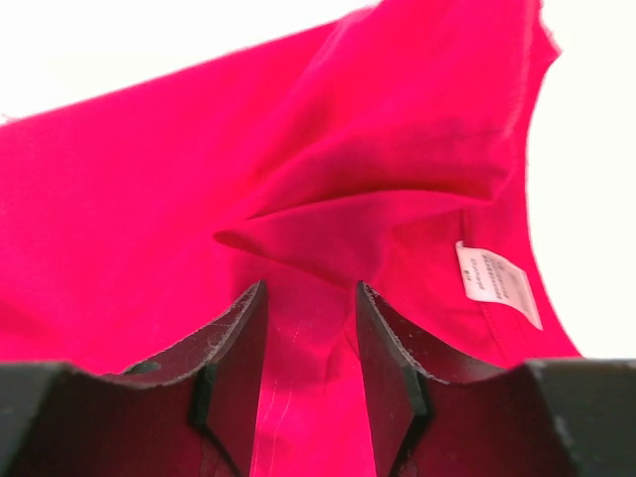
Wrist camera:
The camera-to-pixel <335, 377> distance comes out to 17.2 cm.
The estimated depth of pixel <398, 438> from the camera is 7.3 cm.
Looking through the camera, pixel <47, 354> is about 17.3 cm away.
